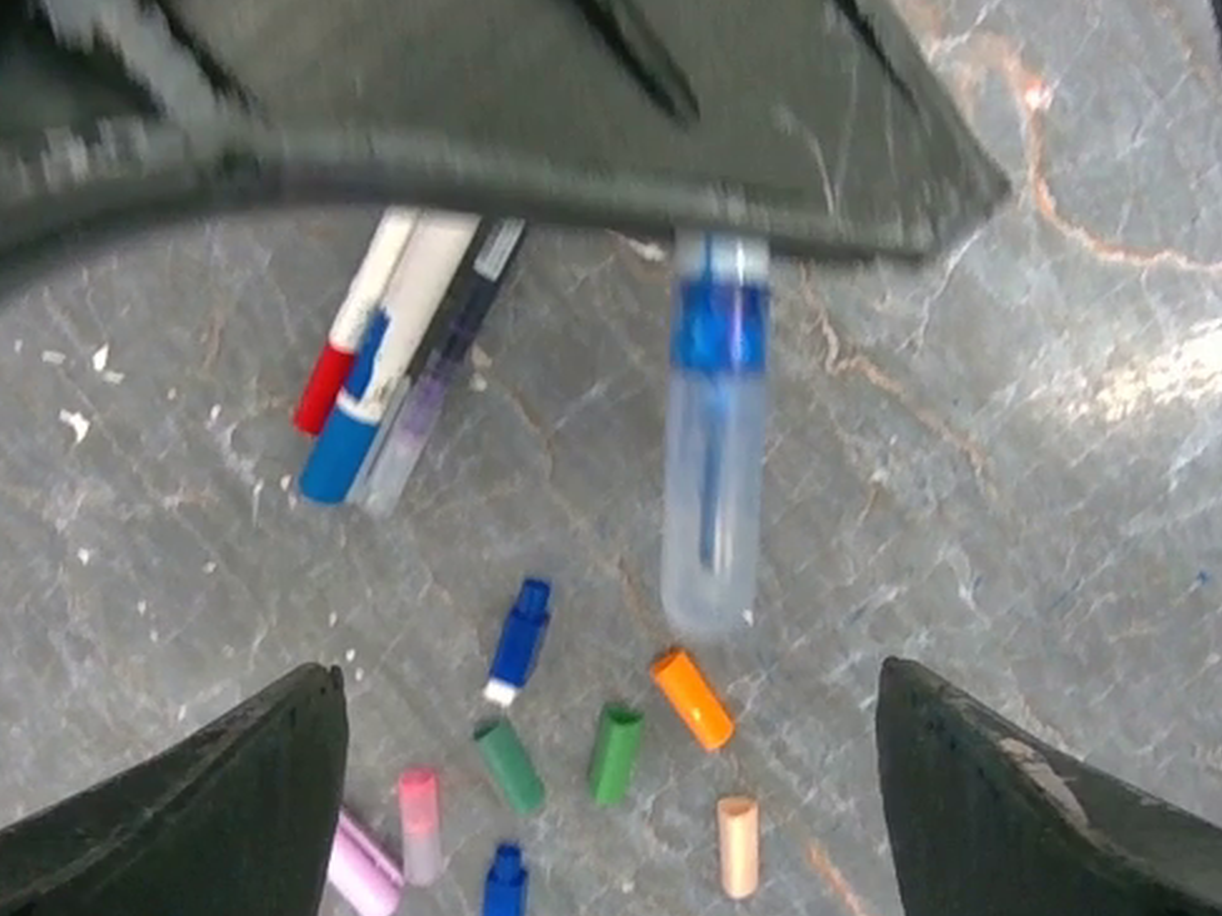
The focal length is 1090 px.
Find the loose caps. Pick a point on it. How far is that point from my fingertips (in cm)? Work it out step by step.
Where the fingertips would meet: pixel (607, 686), depth ≈ 14.9 cm
Loose caps: pixel (616, 751), depth ≈ 34.2 cm
Forward = object depth - fingertip depth = 34.2 - 14.9 = 19.3 cm
Right of the fingertips ≈ 0.0 cm
Down from the fingertips ≈ 4.5 cm
Distance = √(forward² + right² + down²) = √(19.3² + 0.0² + 4.5²) = 19.8 cm
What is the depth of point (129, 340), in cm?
34.4
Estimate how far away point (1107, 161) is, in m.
0.275
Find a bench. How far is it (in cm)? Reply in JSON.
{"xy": [1097, 397], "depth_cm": 29.2}
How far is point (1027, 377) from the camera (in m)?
0.294
